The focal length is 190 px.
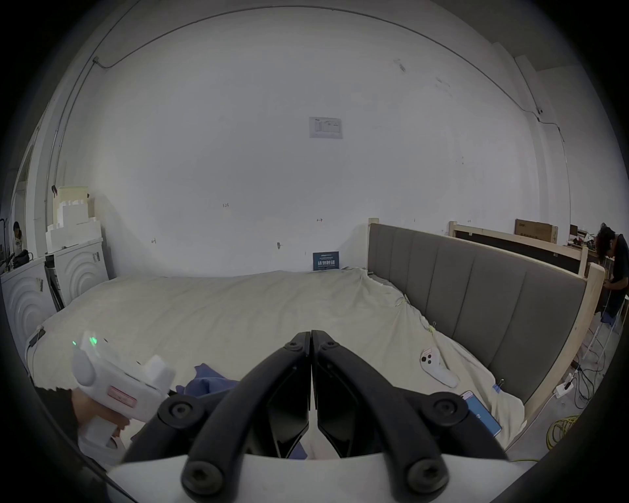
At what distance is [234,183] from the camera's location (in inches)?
42.54

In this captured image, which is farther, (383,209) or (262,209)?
(383,209)

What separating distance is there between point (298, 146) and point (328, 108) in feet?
1.215

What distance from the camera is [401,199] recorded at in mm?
1245

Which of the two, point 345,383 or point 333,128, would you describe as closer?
point 345,383

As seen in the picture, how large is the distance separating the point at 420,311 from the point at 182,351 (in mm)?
837

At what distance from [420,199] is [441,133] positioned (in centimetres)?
71.1

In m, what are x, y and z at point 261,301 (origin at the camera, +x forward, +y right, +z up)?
(0.788, -0.237, -0.220)

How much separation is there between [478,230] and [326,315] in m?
1.352

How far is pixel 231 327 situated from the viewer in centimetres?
58.2

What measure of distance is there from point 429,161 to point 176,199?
6.383ft

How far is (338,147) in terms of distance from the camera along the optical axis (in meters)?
1.116

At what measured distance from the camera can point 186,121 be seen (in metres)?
0.915

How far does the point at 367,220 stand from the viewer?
4.086ft

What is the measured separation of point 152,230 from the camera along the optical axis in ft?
3.429

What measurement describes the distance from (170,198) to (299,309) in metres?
1.182

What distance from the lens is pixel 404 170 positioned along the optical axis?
3.946ft

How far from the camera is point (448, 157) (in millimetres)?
1220

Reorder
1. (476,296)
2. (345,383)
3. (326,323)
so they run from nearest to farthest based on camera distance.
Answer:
(345,383)
(476,296)
(326,323)

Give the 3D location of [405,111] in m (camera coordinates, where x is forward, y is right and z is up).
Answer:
(1.099, 0.724, 1.125)

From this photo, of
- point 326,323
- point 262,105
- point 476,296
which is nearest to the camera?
point 476,296

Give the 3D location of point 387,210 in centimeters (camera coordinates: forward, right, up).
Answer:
(124.9, 51.7, 29.6)

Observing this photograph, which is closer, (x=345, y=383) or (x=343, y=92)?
(x=345, y=383)
